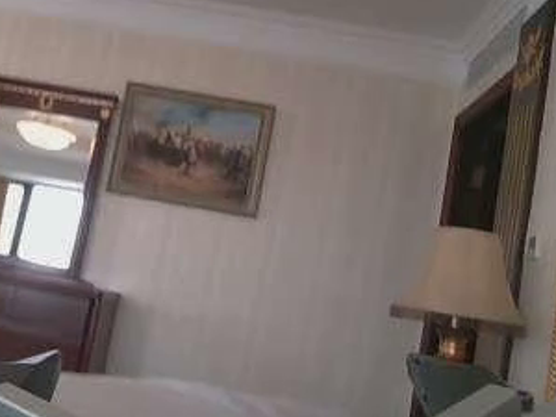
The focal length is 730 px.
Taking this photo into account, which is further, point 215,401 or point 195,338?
point 195,338

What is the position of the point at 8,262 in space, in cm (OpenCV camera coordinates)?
(-135.3, 27.0, 353.2)

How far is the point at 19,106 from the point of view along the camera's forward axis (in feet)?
12.011

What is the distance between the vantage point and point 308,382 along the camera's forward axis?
3.594 m

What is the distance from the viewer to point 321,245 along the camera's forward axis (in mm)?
3689

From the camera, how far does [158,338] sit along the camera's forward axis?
141.10 inches

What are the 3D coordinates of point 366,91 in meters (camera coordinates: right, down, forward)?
(0.445, -0.604, 3.806)

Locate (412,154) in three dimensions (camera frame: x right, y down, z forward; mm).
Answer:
(672, -275, 3777)

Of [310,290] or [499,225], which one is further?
[310,290]

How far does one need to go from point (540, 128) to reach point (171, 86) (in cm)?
187.8

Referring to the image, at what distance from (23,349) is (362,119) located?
2.004 meters

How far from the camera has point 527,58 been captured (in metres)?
2.820

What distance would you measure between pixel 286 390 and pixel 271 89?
1518 millimetres

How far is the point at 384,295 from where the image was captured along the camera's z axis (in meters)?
3.675

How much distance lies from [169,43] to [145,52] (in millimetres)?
136

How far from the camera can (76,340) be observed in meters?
3.118

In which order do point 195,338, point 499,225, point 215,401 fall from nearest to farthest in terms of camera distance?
point 215,401
point 499,225
point 195,338

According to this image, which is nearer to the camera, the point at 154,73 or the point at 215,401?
the point at 215,401

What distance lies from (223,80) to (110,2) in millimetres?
739

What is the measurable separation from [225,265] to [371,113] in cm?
108.1

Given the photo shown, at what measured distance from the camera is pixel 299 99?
3781 mm

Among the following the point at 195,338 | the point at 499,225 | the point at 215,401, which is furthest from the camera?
the point at 195,338

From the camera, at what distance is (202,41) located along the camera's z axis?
3787mm
